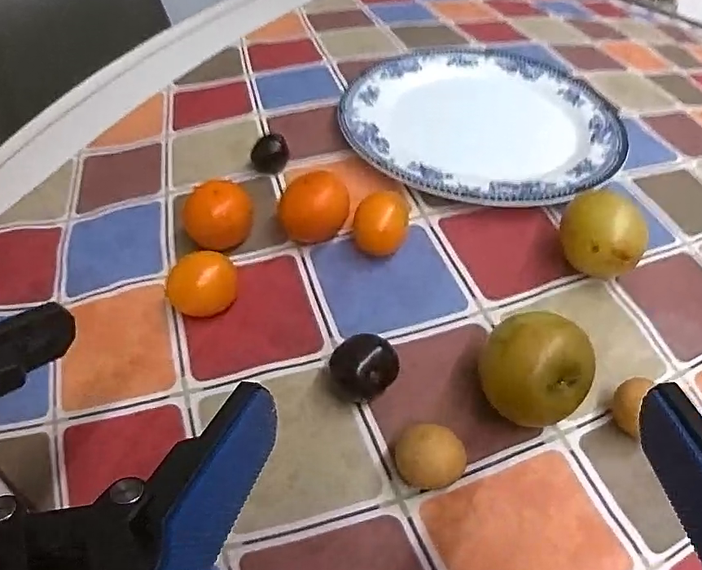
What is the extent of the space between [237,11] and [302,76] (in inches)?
8.75

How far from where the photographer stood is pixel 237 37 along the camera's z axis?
0.483 m

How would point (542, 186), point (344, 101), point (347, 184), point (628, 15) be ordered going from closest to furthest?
point (542, 186)
point (347, 184)
point (344, 101)
point (628, 15)

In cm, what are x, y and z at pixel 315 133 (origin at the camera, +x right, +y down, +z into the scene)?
(-2.8, -10.9, 35.6)

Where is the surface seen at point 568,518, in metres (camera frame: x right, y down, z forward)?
(0.083, 0.098, 0.176)

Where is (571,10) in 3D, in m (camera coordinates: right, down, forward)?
(0.279, -0.366, 0.548)

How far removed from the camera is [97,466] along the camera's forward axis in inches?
7.95

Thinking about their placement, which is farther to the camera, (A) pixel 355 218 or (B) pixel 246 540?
(A) pixel 355 218

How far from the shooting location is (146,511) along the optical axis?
0.076 meters

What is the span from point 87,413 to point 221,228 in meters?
0.121

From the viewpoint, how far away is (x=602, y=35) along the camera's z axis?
0.494m

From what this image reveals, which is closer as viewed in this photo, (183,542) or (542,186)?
(183,542)

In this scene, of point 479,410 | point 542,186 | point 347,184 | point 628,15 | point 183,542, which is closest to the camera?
point 183,542

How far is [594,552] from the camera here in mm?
165

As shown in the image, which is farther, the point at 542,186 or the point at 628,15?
the point at 628,15

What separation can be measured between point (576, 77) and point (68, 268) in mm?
453

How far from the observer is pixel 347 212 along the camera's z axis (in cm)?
27.3

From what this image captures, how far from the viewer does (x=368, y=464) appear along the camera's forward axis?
0.201 m

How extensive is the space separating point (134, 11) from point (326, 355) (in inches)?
33.63

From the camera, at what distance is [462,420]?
21.1cm

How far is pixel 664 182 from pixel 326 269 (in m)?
0.251

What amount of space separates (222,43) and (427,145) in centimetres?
28.5

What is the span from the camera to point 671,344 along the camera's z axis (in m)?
0.224
